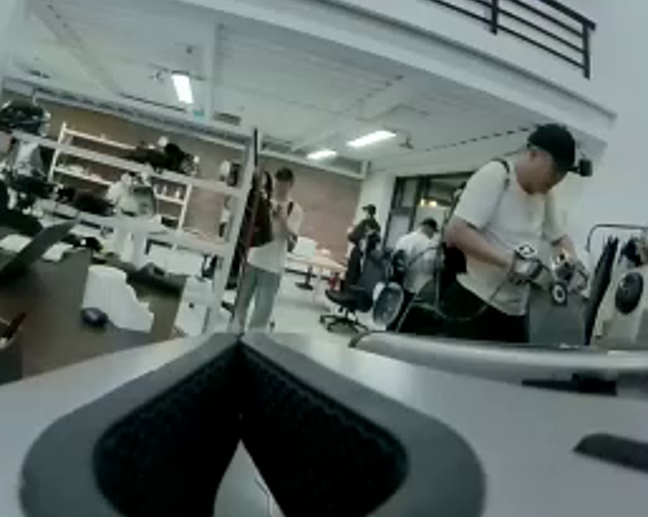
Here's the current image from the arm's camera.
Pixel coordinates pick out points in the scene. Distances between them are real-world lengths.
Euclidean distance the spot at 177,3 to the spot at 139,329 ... 2.4 meters
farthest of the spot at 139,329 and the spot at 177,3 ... the spot at 177,3
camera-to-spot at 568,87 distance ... 3.2 meters
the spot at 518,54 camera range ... 3.0 meters
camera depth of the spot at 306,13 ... 2.3 meters
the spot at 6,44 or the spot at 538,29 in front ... the spot at 6,44
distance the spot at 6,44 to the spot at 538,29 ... 4.6 meters
